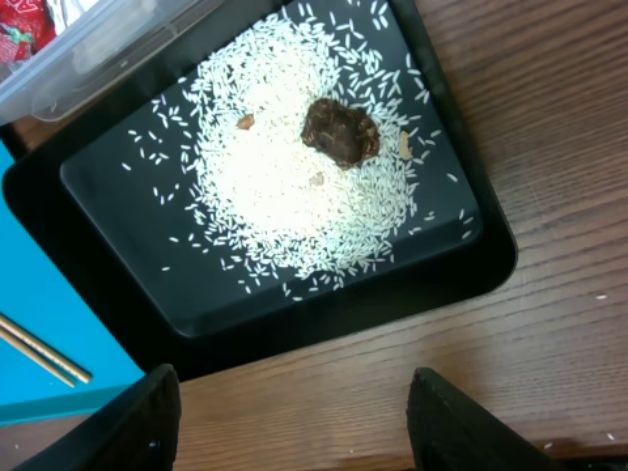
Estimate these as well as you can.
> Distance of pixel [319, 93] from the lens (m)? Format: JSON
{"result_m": 0.233}
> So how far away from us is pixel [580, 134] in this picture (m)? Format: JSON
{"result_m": 0.222}
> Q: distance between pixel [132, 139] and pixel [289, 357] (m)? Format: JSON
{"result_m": 0.197}
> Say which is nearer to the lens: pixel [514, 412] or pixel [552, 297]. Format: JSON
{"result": "pixel [552, 297]"}
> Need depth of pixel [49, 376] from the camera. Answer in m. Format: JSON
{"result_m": 0.406}
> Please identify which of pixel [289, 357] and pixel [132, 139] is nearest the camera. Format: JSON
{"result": "pixel [132, 139]"}
